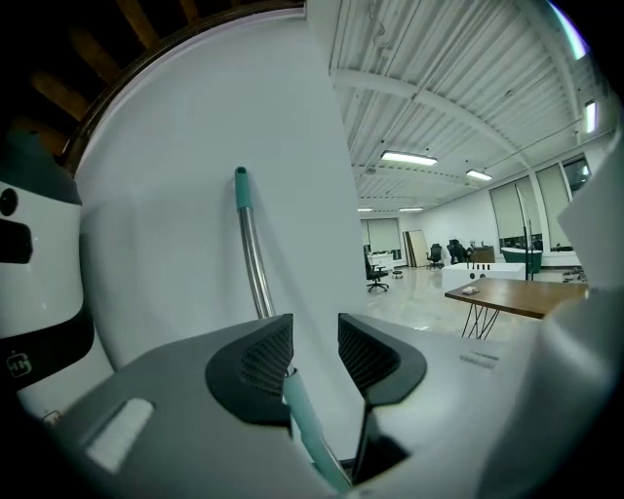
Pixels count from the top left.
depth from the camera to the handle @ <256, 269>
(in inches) 7.0 in
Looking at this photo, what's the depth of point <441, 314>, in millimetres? 1731 mm
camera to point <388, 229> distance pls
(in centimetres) 513.0 cm
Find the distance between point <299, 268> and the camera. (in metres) 0.229 m
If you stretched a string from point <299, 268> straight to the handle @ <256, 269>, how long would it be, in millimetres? 71 mm
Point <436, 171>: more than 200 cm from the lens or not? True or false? true
